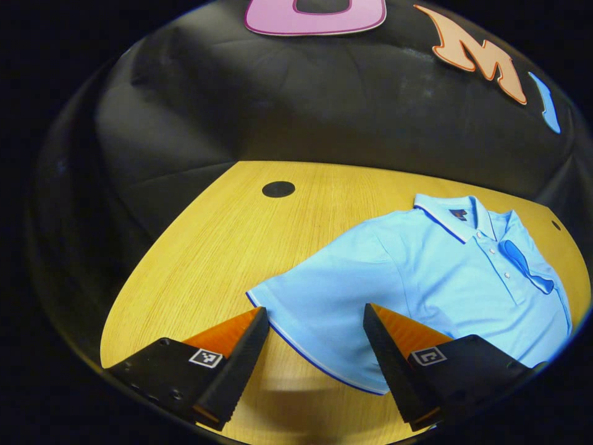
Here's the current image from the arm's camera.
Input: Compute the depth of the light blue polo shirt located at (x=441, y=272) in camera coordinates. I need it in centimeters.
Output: Approx. 15.8 cm
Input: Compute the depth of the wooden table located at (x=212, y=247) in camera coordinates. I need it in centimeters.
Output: Approx. 20.0 cm
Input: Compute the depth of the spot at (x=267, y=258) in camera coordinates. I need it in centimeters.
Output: Approx. 19.2 cm
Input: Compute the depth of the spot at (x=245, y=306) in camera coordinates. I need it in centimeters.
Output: Approx. 14.2 cm
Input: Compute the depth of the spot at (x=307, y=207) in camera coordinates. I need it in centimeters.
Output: Approx. 26.8 cm
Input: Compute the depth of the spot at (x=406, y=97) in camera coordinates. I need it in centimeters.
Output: Approx. 25.8 cm
